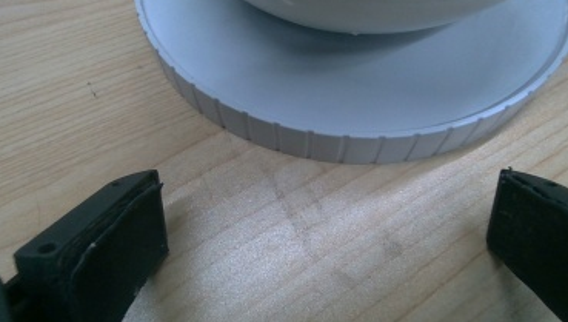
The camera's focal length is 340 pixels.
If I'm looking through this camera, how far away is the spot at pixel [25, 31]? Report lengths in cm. Estimated at 14.7 cm.
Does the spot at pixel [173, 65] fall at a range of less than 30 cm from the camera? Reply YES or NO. YES
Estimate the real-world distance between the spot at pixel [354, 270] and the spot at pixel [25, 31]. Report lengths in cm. That's roughly 16.8 cm.
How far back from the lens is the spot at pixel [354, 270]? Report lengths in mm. Around 99 mm.
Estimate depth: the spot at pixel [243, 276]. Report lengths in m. Somewhere near 0.099 m.
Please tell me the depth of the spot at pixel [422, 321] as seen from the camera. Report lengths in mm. It's roughly 92 mm from the lens.
